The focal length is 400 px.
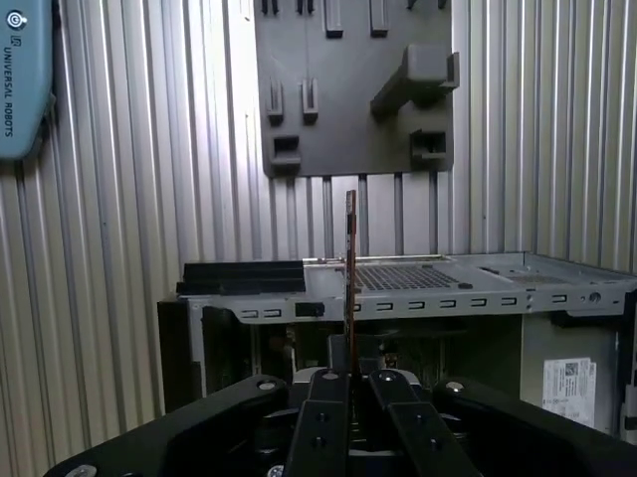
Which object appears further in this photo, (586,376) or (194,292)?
(586,376)

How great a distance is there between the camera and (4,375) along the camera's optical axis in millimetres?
422

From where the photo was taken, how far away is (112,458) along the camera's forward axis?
7.8cm

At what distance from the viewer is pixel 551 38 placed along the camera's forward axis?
16.81 inches

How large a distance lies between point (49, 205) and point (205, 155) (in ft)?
0.559

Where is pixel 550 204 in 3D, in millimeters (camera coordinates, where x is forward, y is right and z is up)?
(444, 264, 44)

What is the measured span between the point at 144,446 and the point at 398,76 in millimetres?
298

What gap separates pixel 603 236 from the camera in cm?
45.1

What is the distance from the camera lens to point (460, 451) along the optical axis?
3.03 inches

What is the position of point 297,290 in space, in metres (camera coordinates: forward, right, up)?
(0.280, -0.016, -0.034)

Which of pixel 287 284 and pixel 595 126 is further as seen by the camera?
pixel 595 126

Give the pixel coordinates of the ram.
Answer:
(350, 260)

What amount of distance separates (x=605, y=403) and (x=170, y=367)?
329 millimetres

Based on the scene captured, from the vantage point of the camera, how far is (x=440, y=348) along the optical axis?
1.451ft

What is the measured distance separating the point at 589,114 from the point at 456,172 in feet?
0.546

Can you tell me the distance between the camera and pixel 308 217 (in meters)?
0.427

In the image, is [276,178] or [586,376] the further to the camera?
[276,178]

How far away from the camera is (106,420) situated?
0.434 metres
